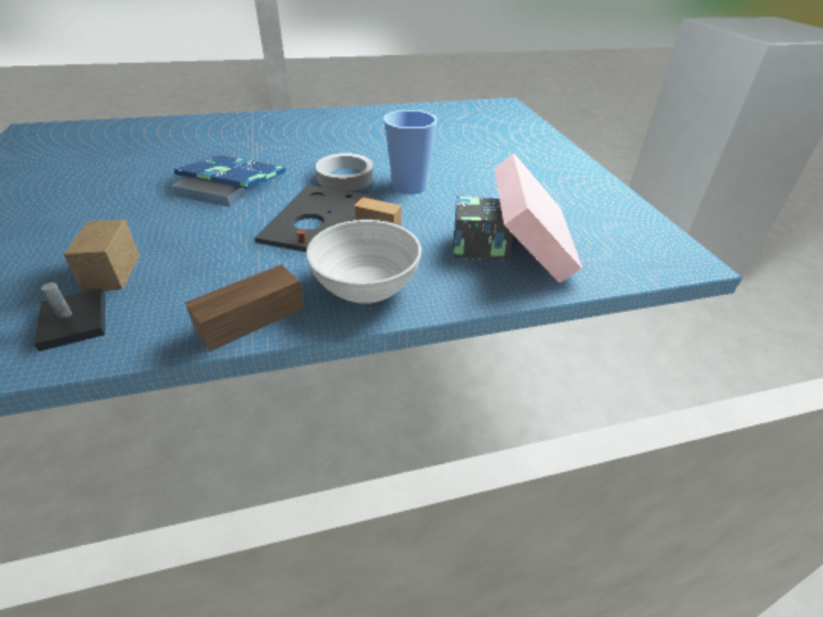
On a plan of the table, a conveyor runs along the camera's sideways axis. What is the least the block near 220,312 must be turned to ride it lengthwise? 40°
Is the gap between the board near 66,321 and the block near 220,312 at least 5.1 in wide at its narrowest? no
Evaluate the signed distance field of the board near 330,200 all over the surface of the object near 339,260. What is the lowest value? 1.1 in
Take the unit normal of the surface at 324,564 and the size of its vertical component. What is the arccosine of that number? 90°
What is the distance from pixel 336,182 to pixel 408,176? 4.6 in
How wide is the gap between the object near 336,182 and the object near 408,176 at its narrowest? 1.3 in
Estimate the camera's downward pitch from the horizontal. 41°
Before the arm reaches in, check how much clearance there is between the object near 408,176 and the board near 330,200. 1.9 in
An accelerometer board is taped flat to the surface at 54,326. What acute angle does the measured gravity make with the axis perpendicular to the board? 2°
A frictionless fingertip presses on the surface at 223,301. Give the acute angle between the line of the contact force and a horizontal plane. 90°
